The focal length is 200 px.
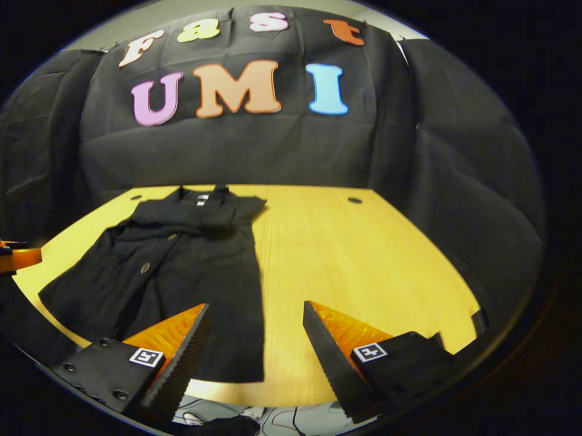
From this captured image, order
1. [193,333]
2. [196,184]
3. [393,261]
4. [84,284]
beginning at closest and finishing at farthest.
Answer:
[193,333] → [84,284] → [393,261] → [196,184]

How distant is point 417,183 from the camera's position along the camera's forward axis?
2.827ft

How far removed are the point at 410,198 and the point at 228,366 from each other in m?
1.080

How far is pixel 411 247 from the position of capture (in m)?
0.415

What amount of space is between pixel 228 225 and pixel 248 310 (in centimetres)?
22.8

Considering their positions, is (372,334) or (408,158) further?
(408,158)

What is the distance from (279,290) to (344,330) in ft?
0.595

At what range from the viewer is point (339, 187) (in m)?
0.869

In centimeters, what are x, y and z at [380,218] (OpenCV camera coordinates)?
(27.4, -0.5, 56.7)

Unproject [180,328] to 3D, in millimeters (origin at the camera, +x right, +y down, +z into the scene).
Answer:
(-63, 75, 89)

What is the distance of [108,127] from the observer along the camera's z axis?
57.2 cm

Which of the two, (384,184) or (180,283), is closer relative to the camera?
(180,283)

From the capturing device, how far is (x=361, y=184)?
2.856 ft

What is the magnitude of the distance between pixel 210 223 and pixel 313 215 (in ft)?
0.891

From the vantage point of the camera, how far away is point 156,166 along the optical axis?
0.751 m

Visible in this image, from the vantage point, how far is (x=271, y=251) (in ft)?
1.183

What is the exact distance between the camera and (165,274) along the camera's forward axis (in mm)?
259

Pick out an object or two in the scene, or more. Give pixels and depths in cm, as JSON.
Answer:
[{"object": "garment", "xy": [194, 272], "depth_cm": 27.6}]
